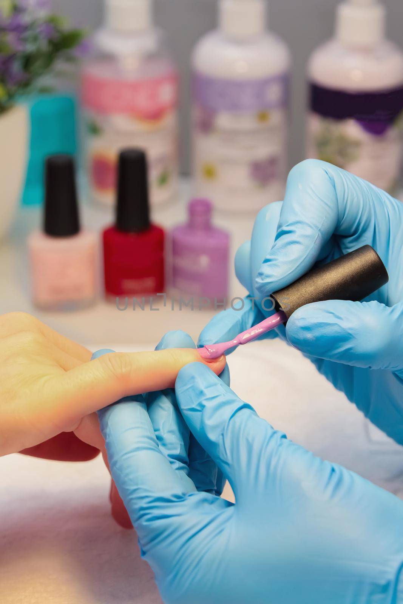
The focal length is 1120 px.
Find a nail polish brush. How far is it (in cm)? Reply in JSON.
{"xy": [316, 288], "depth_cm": 38.2}
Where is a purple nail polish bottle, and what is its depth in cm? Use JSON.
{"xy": [200, 255], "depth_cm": 54.9}
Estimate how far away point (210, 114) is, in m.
0.596
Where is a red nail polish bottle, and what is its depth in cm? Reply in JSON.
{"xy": [133, 236], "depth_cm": 54.2}
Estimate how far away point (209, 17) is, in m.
0.644
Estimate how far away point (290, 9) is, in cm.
63.6
